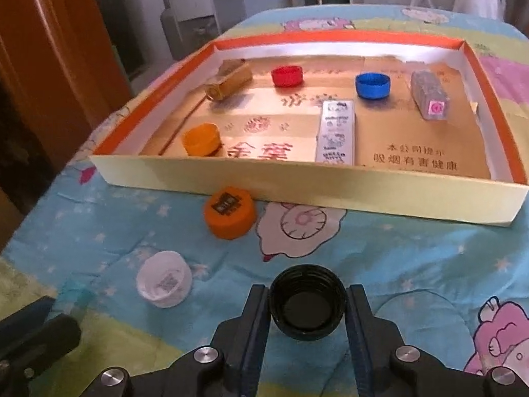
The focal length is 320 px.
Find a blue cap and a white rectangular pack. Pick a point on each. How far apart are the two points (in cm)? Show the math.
Blue cap: pixel (372, 86), depth ≈ 24.0 cm
White rectangular pack: pixel (336, 132), depth ≈ 20.6 cm
Gap in the image plane ≈ 5.9 cm
Depth gap = 24.0 - 20.6 = 3.4 cm
Total distance = sqrt(gap in the image plane^2 + depth gap^2) = sqrt(5.9^2 + 3.4^2) = 6.8 cm
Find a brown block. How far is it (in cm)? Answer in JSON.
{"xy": [229, 81], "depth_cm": 28.4}
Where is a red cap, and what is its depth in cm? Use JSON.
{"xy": [288, 75], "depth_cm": 27.7}
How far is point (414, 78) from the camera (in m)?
0.237
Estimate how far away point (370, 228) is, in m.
0.169
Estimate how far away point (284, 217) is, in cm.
18.2
